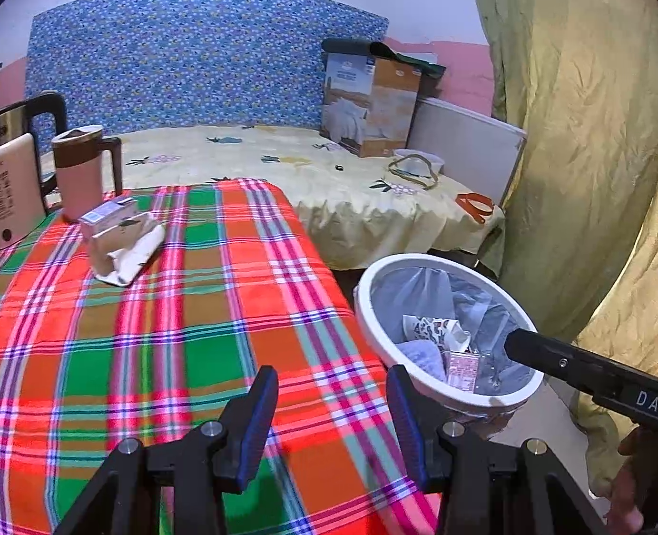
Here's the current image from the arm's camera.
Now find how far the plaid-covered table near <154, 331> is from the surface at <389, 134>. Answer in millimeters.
roughly 1378 mm
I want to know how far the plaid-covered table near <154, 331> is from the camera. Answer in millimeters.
roughly 209 mm
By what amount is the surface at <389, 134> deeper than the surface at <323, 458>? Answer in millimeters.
roughly 1157 mm
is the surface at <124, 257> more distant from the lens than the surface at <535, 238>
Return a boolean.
false
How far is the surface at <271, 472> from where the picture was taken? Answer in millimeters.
roughly 141 mm
